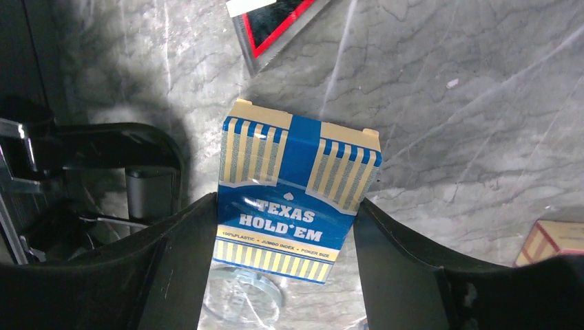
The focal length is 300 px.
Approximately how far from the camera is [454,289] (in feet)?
0.173

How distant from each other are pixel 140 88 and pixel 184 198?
68 mm

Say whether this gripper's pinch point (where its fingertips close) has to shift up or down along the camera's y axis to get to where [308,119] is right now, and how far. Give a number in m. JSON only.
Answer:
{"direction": "up", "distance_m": 0.038}

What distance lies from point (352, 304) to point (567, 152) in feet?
0.510

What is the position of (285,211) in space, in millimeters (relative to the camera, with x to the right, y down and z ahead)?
(-5, 22, 135)

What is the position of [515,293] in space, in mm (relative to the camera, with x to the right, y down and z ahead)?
(31, 19, 43)

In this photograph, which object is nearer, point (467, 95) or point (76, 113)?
point (467, 95)

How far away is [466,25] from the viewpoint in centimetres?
11.2

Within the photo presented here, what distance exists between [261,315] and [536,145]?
0.689 ft

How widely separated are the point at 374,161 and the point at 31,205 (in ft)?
0.510

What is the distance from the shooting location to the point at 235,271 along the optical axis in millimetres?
208

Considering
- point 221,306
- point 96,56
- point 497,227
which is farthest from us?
point 221,306

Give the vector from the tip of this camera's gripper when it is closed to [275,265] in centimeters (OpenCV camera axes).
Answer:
(-0.6, 3.4, 0.6)

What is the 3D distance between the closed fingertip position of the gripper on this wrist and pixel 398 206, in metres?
0.061

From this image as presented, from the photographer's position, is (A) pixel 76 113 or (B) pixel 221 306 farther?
(B) pixel 221 306

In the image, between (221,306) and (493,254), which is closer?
(493,254)

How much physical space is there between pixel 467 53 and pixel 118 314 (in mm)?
141

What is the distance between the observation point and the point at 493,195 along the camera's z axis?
5.88 inches

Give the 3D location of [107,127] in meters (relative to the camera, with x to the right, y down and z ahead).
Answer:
(-0.082, -0.015, 0.127)

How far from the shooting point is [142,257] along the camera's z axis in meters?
0.074

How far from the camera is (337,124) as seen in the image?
5.52 inches

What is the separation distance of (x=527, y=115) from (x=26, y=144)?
20.3 centimetres

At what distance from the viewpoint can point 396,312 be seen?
8.3 cm

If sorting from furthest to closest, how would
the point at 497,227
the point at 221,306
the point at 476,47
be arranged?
the point at 221,306, the point at 497,227, the point at 476,47

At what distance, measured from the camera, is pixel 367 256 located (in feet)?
0.381

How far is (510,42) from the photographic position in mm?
113

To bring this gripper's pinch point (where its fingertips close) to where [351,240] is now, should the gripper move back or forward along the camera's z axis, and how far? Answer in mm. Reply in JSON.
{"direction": "forward", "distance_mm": 29}
